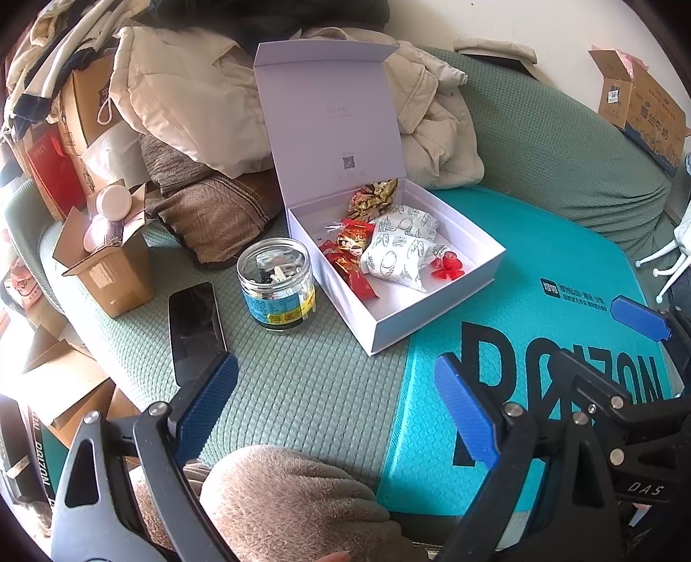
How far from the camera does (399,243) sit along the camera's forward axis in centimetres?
32.3

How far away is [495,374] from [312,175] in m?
0.359

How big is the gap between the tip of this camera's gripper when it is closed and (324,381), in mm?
145

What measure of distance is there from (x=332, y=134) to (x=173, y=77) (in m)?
0.246

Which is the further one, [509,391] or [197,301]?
[197,301]

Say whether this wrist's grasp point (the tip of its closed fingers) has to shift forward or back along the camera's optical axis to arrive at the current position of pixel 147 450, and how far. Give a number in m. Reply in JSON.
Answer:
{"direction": "back", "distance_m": 0.082}

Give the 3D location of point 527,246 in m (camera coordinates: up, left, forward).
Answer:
(0.059, -0.363, 0.410)

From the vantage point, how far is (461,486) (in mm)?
170

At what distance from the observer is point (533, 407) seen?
0.217m

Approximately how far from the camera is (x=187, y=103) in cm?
22.7

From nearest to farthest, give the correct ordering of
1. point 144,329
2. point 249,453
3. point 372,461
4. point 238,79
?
1. point 249,453
2. point 372,461
3. point 144,329
4. point 238,79

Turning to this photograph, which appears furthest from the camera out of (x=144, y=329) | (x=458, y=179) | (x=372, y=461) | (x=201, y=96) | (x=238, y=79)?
(x=458, y=179)

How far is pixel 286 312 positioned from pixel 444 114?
514mm

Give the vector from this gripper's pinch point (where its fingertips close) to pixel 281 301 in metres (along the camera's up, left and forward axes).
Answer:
(0.011, 0.054, 0.125)

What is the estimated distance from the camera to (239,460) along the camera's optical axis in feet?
0.486

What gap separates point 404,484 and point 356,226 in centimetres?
33.2

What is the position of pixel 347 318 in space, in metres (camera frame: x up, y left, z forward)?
(-0.046, -0.011, 0.293)

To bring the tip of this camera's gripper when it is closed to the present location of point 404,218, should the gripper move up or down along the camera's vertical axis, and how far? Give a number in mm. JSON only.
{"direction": "up", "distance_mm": 119}

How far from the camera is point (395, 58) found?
410 mm

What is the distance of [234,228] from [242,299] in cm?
11.7

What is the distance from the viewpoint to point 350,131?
0.366 meters

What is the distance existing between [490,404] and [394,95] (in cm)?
54.3

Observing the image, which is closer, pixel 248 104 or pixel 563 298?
pixel 248 104

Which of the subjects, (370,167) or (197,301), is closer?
(197,301)

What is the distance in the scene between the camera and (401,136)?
0.432 metres

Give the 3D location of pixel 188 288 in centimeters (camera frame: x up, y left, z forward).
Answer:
(-1.6, 20.6, 32.5)

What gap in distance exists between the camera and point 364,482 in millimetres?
185
